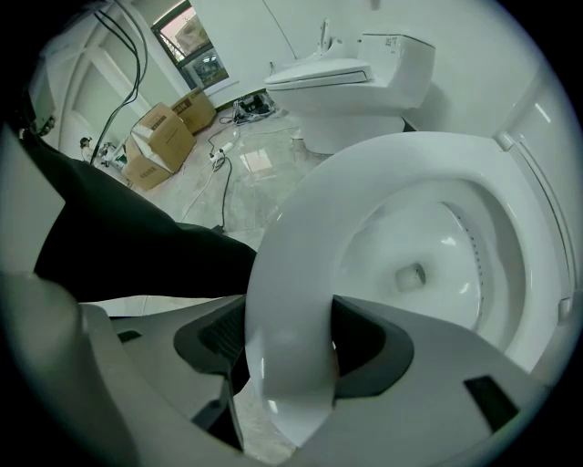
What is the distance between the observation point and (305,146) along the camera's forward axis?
782mm

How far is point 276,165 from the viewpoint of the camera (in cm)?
78.3

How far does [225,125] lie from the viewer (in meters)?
1.253

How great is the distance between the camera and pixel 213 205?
2.525 ft

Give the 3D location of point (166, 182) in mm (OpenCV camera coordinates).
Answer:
(-1313, -493, 1109)

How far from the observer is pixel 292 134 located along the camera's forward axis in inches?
34.63

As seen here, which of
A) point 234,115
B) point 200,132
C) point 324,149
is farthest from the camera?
point 200,132

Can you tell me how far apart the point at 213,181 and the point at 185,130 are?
1.004 metres

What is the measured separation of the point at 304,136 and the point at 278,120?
55.3cm

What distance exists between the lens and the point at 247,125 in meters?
1.110

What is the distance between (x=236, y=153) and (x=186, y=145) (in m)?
0.829

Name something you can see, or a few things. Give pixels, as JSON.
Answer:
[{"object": "bowl", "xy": [428, 245]}, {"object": "white toilet seat", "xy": [300, 228]}]

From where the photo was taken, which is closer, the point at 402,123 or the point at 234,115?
the point at 402,123

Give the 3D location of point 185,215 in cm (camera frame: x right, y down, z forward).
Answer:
(-72.8, -9.7, 81.0)

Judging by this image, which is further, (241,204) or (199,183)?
(199,183)

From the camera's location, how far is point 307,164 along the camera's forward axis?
0.733m

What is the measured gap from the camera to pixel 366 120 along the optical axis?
503 millimetres

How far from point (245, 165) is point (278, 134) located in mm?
365
